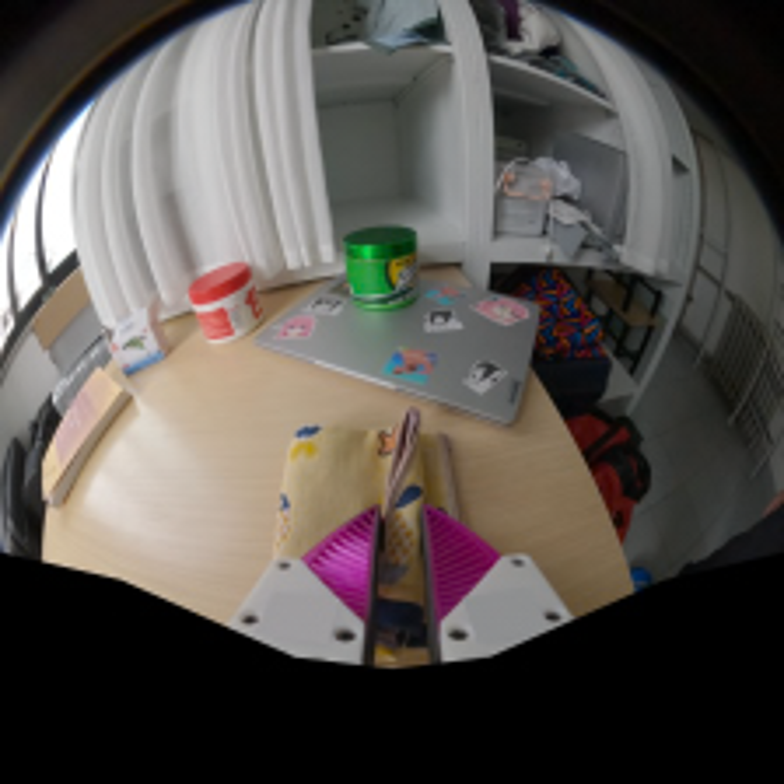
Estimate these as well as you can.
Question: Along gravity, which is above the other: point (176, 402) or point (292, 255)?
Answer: point (292, 255)

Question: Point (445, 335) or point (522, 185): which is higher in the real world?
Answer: point (522, 185)

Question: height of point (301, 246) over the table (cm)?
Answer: 8.6

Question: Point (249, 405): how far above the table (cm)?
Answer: 0.0

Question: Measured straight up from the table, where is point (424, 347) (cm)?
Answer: 1.7

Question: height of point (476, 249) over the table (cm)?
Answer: 3.1

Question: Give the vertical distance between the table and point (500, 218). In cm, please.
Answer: 8.3

